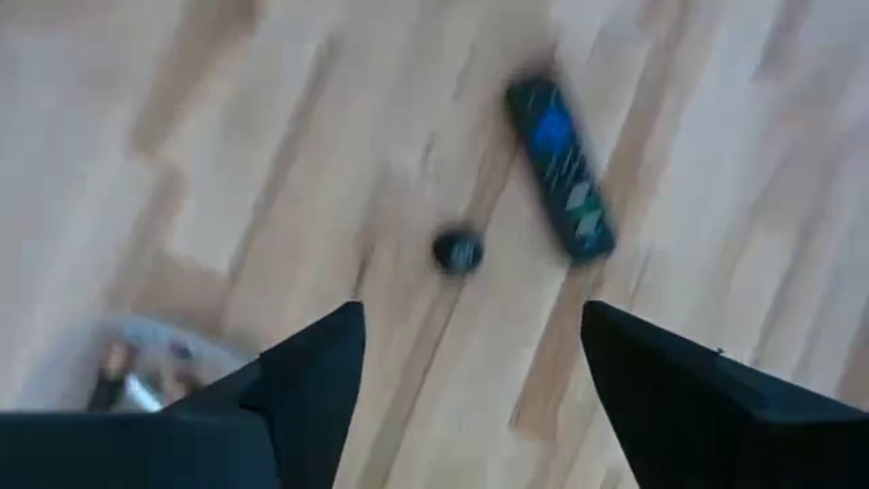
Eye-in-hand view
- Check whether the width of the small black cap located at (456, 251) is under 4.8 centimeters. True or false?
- True
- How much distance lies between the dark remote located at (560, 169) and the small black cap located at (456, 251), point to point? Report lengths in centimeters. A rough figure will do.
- Roughly 9 centimeters
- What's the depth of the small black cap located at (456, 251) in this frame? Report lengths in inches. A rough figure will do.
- Roughly 12 inches
